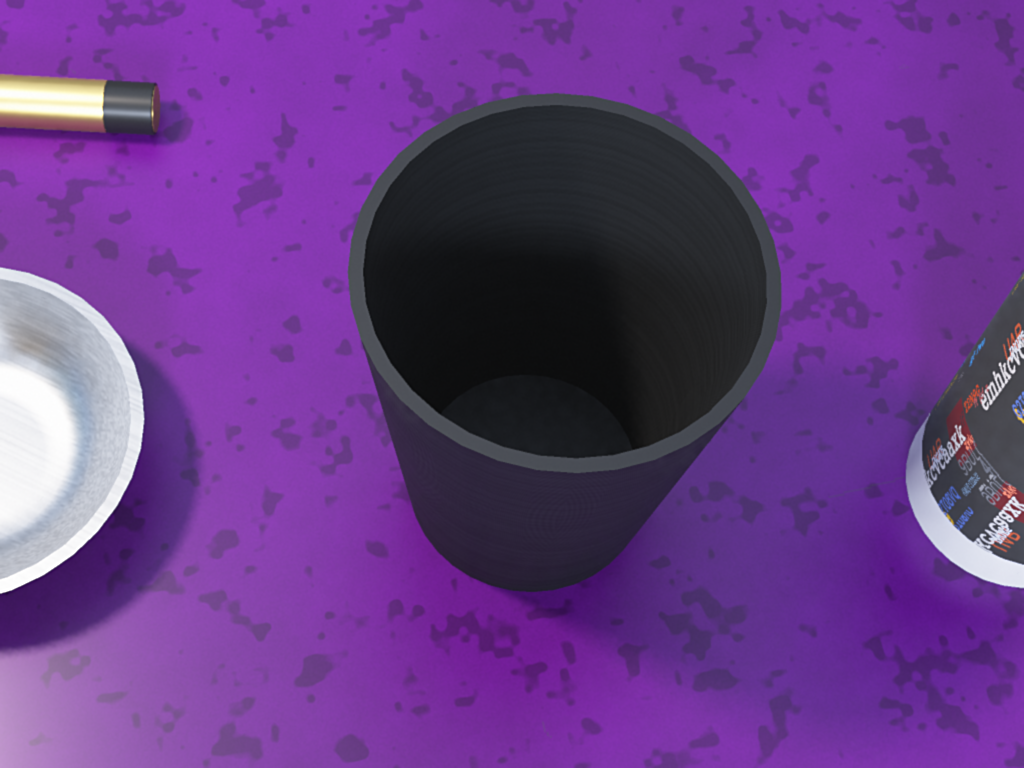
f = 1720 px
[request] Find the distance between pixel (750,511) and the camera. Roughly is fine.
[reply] 439 millimetres
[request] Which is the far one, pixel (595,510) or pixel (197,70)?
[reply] pixel (197,70)
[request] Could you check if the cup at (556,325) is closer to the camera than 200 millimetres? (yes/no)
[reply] no
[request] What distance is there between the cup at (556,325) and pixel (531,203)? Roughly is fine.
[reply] 48 millimetres
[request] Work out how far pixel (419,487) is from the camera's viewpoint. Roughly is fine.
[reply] 384 millimetres
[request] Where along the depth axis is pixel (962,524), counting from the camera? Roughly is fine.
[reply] 421 millimetres
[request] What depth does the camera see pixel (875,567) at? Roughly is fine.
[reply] 434 millimetres
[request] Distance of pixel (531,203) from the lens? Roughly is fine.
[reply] 389 millimetres
